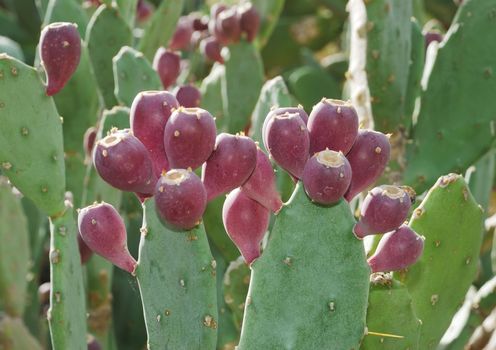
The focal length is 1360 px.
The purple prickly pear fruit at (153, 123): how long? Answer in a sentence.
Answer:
Lengthwise, the purple prickly pear fruit at (153, 123) comes in at around 6.3 centimetres.
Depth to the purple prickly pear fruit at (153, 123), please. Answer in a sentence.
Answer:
From the viewpoint of this photo, the purple prickly pear fruit at (153, 123) is 100.5 centimetres away.
